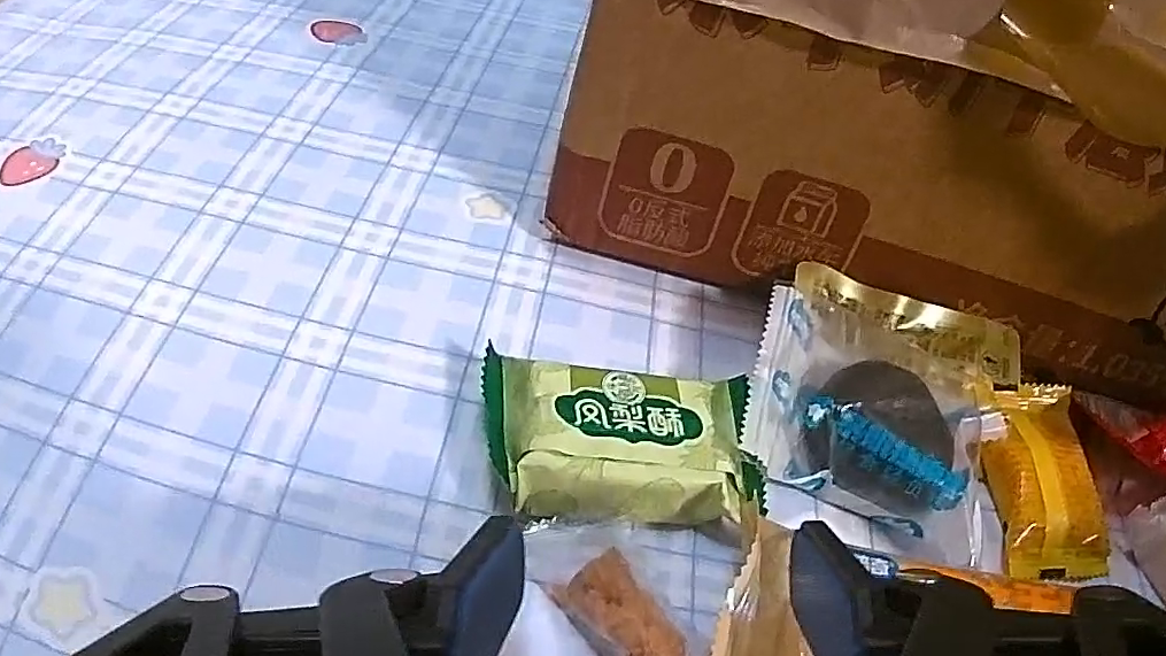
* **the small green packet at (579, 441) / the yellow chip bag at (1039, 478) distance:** 14cm
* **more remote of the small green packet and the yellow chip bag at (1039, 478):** the yellow chip bag
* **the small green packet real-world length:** 7cm
